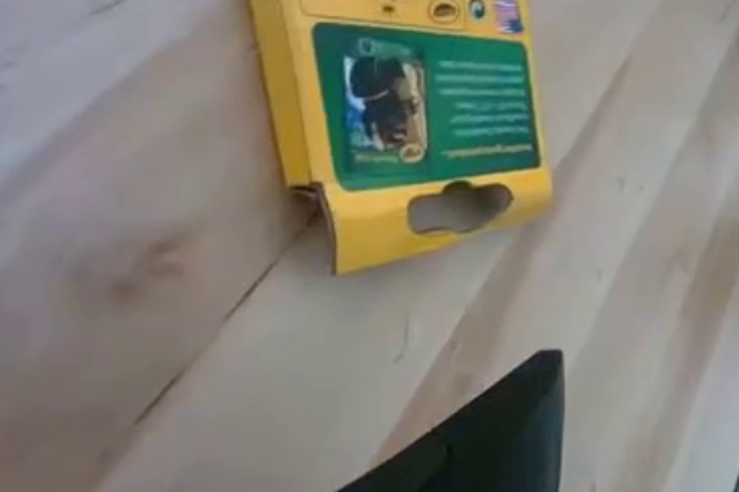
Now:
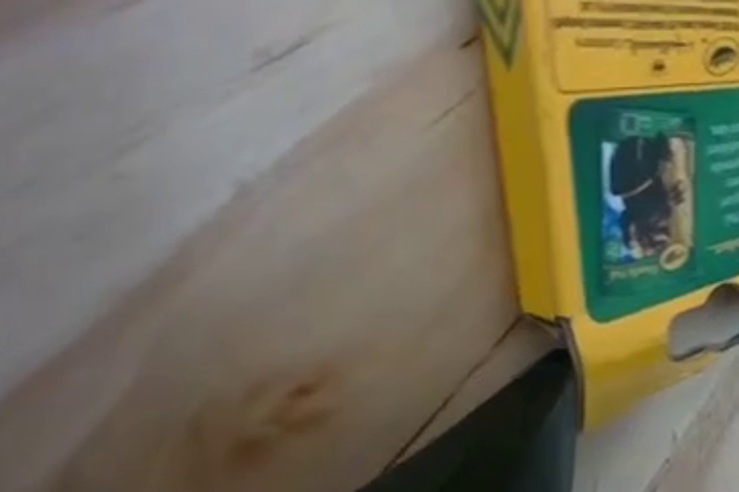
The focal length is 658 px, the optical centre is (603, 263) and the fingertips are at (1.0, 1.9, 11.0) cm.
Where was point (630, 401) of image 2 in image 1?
[384, 258]
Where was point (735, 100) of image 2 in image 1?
[458, 44]
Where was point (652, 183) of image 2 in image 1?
[389, 93]
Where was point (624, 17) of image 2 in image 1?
out of view
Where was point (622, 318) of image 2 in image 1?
[367, 191]
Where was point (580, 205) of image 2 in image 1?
[326, 99]
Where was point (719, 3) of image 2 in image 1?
out of view
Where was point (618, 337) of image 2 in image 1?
[364, 203]
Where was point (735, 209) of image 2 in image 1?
[465, 126]
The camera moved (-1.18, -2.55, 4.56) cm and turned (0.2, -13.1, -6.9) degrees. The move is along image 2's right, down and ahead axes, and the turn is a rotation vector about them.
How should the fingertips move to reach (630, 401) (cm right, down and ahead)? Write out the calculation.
Same point in image 1: (384, 258)
Lens distortion: small
With the camera's turn undone = (384, 258) rotated by (-0.2, 13.1, 6.9) degrees = (543, 244)
Disparity in y = 244 - 401 = -157 px
Pixels from centre = 244 - 263 = -19 px
Depth = (focal length * move down - pixels from centre * move ahead) / disparity = (658 * (-2.55) - (-19) * 4.56) / (-157) = (-1677.9 - (-86.64)) / (-157) = -1591.26 / (-157) = 10.1 cm
Right of the camera = (x - centre x) * depth / focal length = (630 - 603) * 10.1 / 658 = 0.4 cm
Down from the camera = (y - centre y) * depth / focal length = (401 - 263) * 10.1 / 658 = 2.1 cm
Offset = (right, down, depth) - fingertips = (0.4, 2.1, 10.1) - (1.0, 1.9, 11.0) = (-0.6, 0.2, -0.9) cm
If I closed now, would that point be between the fingertips? yes
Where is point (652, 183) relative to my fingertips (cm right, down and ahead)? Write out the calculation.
Same point in image 1: (389, 93)
Lens distortion: small
With the camera's turn undone = (389, 93) rotated by (-0.2, 13.1, 6.9) degrees = (567, 88)
Disparity in y = 88 - 183 = -95 px
Pixels from centre = 88 - 263 = -175 px
Depth = (focal length * move down - pixels from centre * move ahead) / disparity = (658 * (-2.55) - (-175) * 4.56) / (-95) = (-1677.9 - (-798)) / (-95) = -879.9 / (-95) = 9.3 cm
Right of the camera = (x - centre x) * depth / focal length = (652 - 603) * 9.3 / 658 = 0.7 cm
Down from the camera = (y - centre y) * depth / focal length = (183 - 263) * 9.3 / 658 = -1.1 cm
Offset = (right, down, depth) - fingertips = (0.7, -1.1, 9.3) - (1.0, 1.9, 11.0) = (-0.3, -3.0, -1.7) cm
If I closed now, would that point be between the fingertips? no
